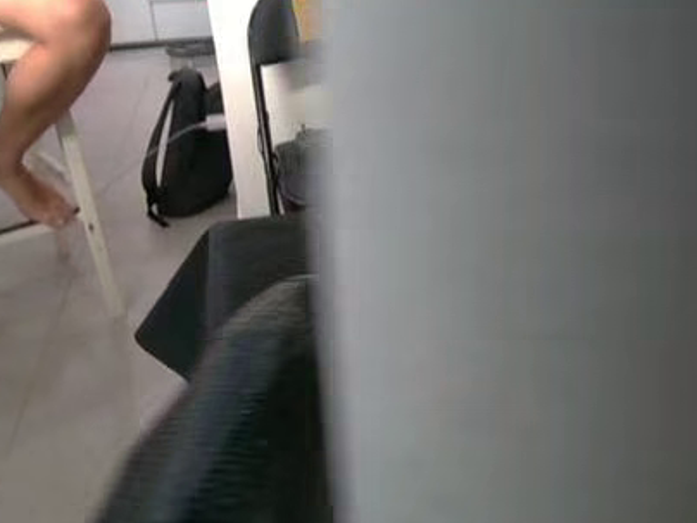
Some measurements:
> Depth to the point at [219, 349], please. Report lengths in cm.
7.6 cm
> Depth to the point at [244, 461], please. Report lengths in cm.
6.6 cm
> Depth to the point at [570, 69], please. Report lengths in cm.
4.6 cm
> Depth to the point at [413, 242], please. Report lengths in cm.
5.5 cm
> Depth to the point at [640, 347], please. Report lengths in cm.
5.4 cm
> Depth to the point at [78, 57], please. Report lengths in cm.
123.1 cm
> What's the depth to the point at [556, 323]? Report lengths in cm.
5.4 cm
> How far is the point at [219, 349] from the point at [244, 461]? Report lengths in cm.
1.4 cm
